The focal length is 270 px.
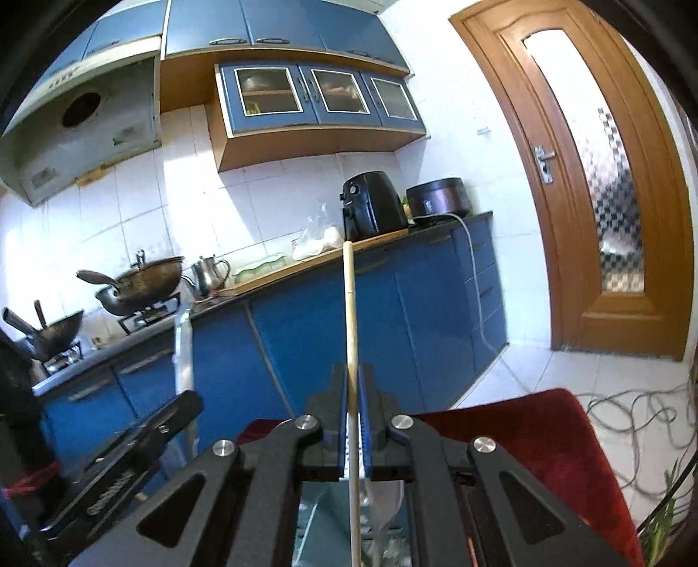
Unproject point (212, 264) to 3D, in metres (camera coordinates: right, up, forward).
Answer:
(-0.520, 0.141, 0.909)

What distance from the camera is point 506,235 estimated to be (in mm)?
1196

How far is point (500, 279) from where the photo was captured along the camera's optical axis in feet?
4.285

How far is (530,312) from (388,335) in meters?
0.948

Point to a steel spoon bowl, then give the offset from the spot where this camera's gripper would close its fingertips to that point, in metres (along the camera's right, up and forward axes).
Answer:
[384,497], offset (0.017, -0.063, -0.020)

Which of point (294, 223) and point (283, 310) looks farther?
point (294, 223)

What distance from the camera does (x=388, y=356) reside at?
861 mm

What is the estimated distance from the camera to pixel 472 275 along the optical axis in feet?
3.724

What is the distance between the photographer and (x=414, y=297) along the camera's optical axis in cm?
92.0

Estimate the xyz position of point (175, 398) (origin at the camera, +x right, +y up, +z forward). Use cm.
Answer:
(-11.4, -6.3, 14.0)

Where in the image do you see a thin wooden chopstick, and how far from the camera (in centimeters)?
[350,305], 14.5 centimeters

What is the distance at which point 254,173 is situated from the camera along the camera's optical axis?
1082 millimetres

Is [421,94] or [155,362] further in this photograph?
[421,94]

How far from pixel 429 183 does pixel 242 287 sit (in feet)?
3.310

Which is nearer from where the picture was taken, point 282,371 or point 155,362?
point 155,362

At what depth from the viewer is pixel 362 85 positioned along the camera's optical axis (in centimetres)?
102.0

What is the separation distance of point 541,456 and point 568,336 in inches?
50.34

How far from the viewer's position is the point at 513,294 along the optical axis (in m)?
1.283

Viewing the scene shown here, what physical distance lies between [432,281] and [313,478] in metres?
0.976

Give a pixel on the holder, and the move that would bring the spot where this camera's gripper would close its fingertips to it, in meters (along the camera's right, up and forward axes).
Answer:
(319, 515), offset (-0.021, -0.103, 0.004)
